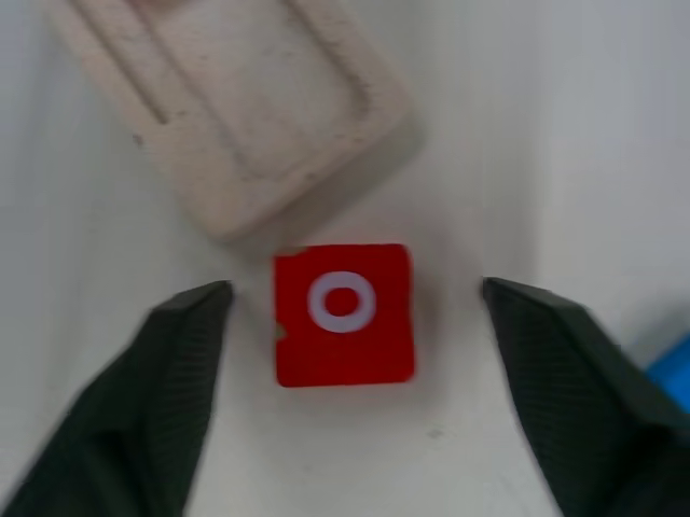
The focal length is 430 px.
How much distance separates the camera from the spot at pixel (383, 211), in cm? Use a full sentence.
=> The spot at pixel (383, 211) has a depth from the camera of 10.8 centimetres.
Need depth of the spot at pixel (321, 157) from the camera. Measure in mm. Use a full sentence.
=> From the lens, the spot at pixel (321, 157) is about 98 millimetres away.
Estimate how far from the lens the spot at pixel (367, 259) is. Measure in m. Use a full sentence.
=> Along the camera's viewing axis, the spot at pixel (367, 259) is 0.096 metres out.
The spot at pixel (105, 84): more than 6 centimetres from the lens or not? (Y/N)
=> Y.
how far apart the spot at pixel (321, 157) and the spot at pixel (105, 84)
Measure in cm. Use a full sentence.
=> Measured point to point, the spot at pixel (321, 157) and the spot at pixel (105, 84) are 5.4 centimetres apart.
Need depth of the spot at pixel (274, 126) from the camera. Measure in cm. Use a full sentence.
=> Looking through the camera, the spot at pixel (274, 126) is about 10.1 centimetres away.
